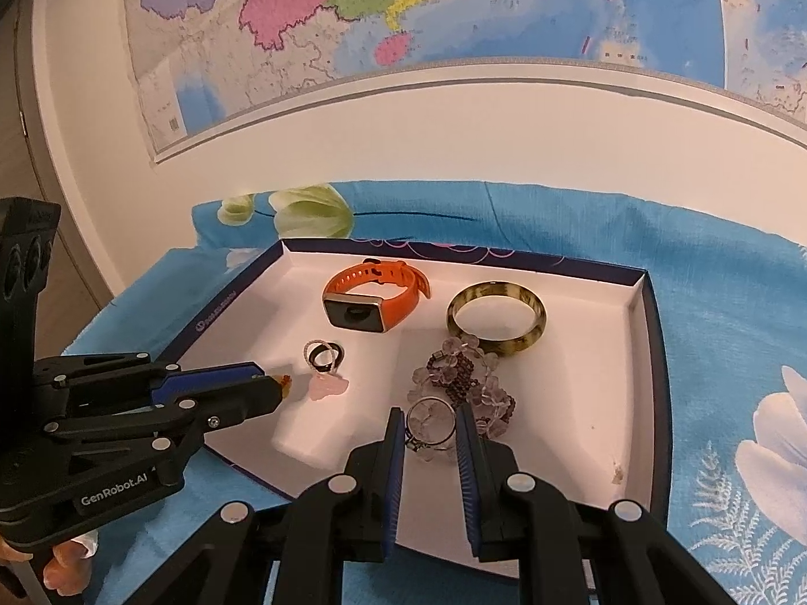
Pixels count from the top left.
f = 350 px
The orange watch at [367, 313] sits 22 cm from the camera.
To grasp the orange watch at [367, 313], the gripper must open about 7 cm.
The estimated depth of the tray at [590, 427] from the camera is 16 cm.
